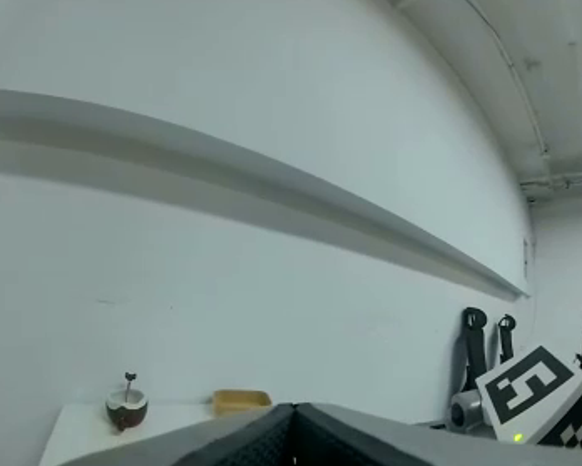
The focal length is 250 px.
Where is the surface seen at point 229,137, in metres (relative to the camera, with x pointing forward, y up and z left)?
(0.661, 0.257, 0.160)

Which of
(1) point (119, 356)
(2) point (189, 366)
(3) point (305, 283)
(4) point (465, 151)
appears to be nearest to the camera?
(1) point (119, 356)

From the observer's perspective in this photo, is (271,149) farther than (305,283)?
No

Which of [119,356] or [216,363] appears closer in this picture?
[119,356]

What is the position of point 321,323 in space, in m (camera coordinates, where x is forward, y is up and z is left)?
(0.921, -0.345, -0.121)

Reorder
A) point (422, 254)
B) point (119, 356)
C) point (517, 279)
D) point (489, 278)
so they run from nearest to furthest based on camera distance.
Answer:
point (119, 356) < point (422, 254) < point (489, 278) < point (517, 279)

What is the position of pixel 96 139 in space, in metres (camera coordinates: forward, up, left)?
(0.605, 0.284, 0.540)

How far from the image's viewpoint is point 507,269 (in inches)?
84.61

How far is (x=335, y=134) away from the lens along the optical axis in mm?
888

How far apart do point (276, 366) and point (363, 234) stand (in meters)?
0.676

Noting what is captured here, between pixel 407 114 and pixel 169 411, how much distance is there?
63.21 inches

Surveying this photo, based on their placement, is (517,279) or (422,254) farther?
(517,279)

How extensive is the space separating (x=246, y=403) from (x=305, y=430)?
741 mm

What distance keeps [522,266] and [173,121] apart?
4102 mm

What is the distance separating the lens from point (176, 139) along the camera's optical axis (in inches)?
25.63

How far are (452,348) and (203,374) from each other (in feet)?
5.748

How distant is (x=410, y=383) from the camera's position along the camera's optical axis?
1.218m

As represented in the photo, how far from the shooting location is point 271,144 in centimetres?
73.3

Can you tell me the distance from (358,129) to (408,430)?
41.19 inches

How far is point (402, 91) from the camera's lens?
1240 millimetres

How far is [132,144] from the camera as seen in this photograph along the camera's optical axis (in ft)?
2.162

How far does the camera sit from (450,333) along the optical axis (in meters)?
1.531

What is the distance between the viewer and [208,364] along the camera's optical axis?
26.48 inches
